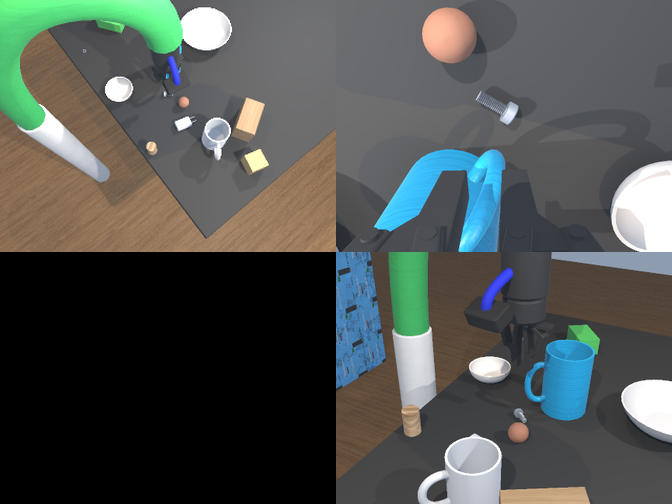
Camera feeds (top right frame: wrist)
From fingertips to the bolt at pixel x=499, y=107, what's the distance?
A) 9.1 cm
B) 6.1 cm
A)
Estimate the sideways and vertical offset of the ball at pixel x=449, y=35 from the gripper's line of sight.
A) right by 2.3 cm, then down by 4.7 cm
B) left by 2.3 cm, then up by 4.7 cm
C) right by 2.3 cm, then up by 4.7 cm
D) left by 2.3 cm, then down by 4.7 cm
B)
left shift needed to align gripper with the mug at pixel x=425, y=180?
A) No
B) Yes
B)
